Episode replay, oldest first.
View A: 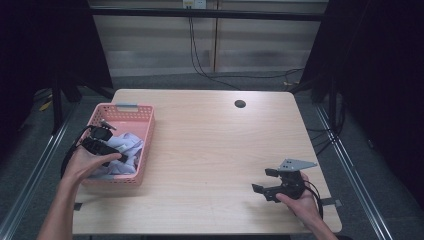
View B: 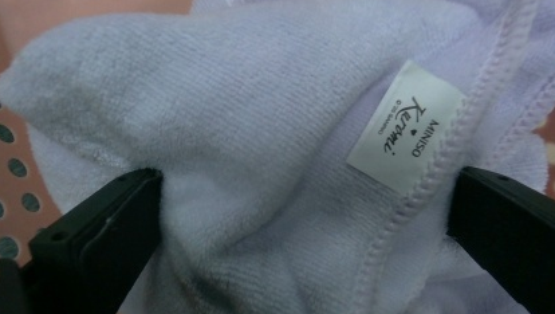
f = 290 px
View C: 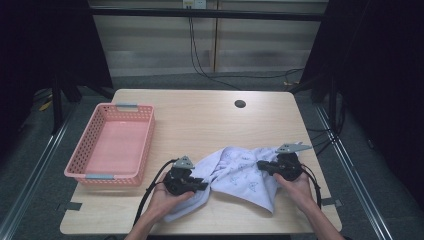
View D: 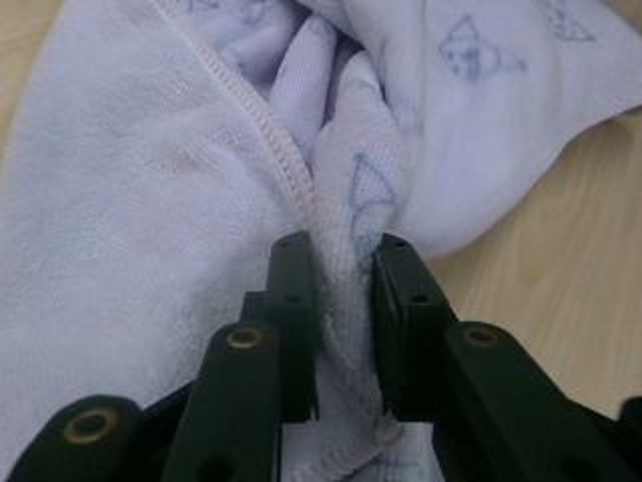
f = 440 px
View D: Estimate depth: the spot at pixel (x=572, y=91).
Roughly 0.186 meters

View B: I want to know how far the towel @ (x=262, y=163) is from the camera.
Roughly 0.078 meters

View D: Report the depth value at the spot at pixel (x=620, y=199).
Roughly 0.211 meters

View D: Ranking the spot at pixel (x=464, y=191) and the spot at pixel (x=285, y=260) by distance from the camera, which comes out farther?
The spot at pixel (x=464, y=191)

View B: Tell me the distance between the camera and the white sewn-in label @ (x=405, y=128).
Roughly 0.085 meters

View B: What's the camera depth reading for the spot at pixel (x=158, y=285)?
Roughly 0.093 meters

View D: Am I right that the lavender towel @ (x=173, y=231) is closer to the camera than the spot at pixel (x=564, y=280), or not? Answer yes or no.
Yes

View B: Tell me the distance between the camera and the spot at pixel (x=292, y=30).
Roughly 0.080 meters

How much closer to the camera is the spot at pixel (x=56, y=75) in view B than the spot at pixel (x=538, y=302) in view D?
0.090 meters

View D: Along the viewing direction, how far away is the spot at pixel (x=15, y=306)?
Roughly 0.089 meters

